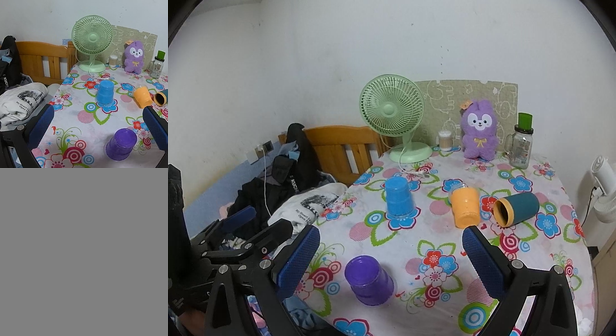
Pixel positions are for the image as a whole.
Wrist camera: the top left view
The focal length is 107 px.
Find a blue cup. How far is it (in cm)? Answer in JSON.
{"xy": [104, 92], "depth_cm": 38.0}
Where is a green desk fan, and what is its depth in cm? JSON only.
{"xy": [92, 43], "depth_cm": 52.4}
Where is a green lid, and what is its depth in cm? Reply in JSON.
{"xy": [161, 54], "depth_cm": 59.4}
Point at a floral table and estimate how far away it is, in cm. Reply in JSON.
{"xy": [79, 123], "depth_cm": 31.1}
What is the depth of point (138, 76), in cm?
66.5
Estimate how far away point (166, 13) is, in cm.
58.4
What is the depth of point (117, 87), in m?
0.519
